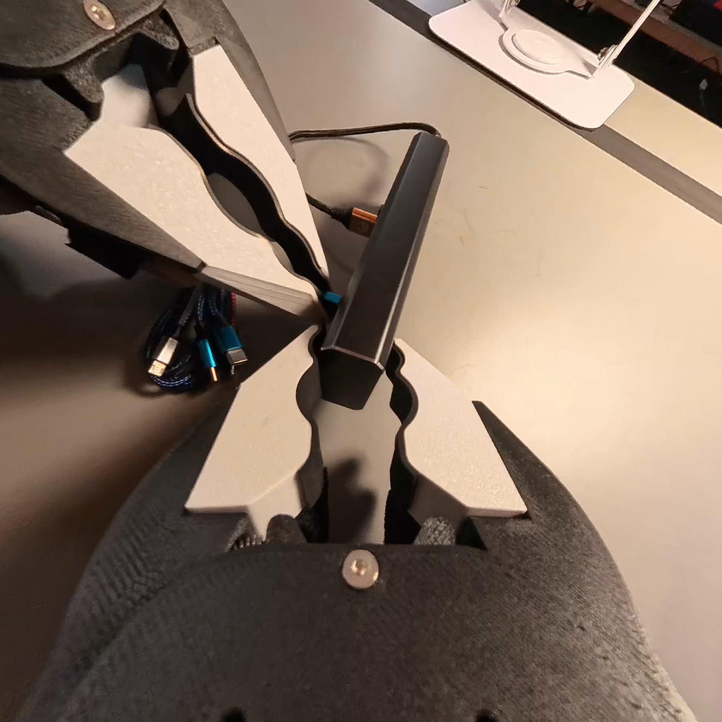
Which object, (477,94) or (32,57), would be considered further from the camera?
(477,94)

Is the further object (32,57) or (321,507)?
(321,507)

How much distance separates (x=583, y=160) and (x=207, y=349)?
0.38 m

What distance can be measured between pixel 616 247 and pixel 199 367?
329mm

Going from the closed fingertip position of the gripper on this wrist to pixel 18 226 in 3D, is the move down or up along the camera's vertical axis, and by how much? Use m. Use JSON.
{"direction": "up", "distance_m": 0.064}

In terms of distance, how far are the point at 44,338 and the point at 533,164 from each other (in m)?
0.39

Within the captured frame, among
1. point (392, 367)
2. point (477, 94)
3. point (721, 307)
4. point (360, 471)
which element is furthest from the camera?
point (477, 94)

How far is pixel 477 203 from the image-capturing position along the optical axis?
0.816 ft

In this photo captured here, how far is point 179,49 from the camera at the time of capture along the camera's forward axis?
98mm

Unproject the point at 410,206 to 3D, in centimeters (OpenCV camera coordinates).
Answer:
(2.4, -7.4, 14.6)

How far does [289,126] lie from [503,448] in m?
0.29

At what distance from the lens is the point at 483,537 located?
6.0 cm

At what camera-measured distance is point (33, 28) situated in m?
0.07

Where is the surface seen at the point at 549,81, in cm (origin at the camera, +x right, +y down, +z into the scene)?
(20.9, -30.9, 33.6)

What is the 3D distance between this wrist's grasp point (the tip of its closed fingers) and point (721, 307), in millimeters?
311

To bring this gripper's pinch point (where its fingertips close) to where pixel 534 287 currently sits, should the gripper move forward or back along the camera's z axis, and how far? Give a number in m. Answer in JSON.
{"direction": "forward", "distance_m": 0.070}

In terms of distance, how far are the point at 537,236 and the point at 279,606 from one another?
0.942 feet

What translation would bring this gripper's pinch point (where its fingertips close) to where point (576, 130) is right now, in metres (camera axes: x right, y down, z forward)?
(0.226, -0.226, 0.161)

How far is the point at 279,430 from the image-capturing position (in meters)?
0.08

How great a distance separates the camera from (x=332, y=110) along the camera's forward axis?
0.864 ft

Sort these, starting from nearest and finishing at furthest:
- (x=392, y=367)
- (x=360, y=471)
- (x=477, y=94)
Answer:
1. (x=392, y=367)
2. (x=360, y=471)
3. (x=477, y=94)

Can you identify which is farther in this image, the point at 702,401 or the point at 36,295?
the point at 702,401

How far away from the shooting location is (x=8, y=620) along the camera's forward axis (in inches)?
4.54

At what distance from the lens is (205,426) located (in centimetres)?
8.2

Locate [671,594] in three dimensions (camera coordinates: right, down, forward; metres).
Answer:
(0.162, 0.121, 0.158)

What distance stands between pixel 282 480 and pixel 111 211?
0.09 meters

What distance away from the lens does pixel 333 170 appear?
23.6 cm
